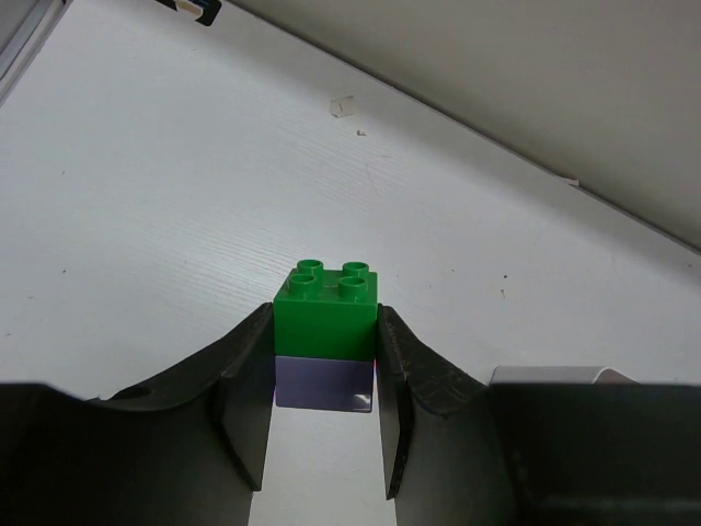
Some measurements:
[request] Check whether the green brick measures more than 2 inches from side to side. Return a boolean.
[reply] false
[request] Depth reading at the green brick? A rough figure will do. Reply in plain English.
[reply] 5 inches or so.
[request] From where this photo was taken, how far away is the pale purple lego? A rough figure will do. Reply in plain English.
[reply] 5 inches, roughly.
